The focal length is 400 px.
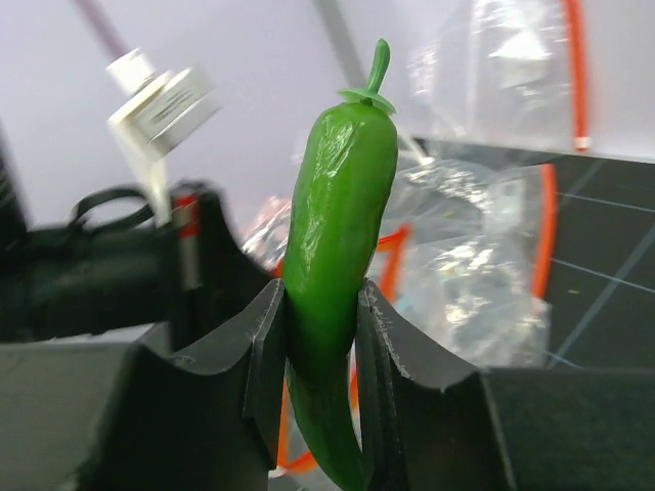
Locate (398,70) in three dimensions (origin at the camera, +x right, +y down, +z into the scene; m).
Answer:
(0.131, -0.329, 0.751)

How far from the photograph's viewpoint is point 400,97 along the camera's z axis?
2.611 feet

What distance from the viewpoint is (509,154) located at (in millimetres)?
612

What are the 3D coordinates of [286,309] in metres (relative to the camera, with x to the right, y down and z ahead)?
(-0.013, 0.020, 0.125)

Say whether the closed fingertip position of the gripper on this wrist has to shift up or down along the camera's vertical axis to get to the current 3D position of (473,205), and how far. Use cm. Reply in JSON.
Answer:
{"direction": "up", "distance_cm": 7.1}

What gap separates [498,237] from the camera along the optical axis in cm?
46.0

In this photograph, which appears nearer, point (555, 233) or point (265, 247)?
point (555, 233)

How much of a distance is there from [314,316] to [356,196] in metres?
0.039

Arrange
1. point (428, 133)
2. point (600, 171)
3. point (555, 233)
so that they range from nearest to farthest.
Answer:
1. point (555, 233)
2. point (600, 171)
3. point (428, 133)

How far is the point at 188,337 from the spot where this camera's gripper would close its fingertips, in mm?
98

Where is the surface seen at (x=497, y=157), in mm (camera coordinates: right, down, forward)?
(262, -137, 619)

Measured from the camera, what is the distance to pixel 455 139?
0.635m

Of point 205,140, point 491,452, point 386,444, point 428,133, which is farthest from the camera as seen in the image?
point 428,133

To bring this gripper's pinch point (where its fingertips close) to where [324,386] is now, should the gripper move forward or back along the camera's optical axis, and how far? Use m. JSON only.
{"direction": "back", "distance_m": 0.020}

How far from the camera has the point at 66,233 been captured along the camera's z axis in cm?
19.5

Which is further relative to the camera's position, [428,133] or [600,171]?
[428,133]

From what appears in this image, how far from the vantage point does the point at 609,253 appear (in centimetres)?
42.0

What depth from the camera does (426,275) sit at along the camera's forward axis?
46.3cm

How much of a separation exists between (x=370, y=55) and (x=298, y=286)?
2.510ft

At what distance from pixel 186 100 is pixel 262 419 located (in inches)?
6.12

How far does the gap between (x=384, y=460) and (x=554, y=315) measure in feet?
1.275

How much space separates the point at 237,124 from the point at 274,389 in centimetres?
71.1

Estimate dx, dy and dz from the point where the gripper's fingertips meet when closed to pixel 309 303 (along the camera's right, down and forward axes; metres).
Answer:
(-0.003, 0.000, -0.025)

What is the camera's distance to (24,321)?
0.596 ft

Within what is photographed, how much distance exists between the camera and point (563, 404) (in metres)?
0.032

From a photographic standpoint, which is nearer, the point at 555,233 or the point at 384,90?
the point at 555,233

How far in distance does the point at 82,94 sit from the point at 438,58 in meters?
0.541
